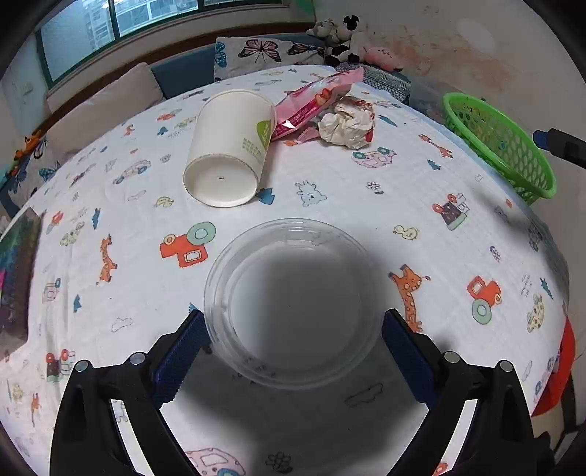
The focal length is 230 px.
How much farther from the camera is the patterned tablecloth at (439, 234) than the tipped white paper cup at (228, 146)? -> 1.0 inches
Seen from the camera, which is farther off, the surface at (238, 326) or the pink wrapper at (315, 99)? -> The pink wrapper at (315, 99)
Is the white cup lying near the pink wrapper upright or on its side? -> On its side.
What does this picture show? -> A black gripper reaches over a table with an animal-and-vehicle print cloth, holding a round white object near a white cup, a pink wrapper, a crumpled ball and a green basket.
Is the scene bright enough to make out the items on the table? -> Yes, it's well lit.
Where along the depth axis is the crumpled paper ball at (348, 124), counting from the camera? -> 6.5 inches
